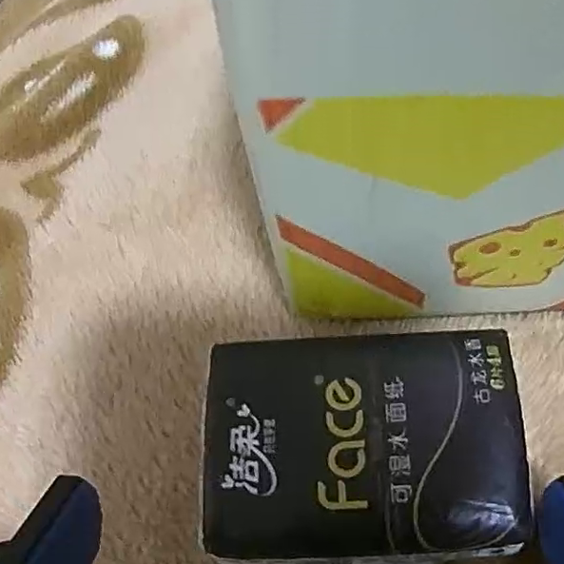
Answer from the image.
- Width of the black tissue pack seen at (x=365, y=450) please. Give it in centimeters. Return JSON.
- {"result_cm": 6.3}
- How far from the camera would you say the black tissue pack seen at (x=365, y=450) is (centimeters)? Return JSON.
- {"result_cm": 10.8}
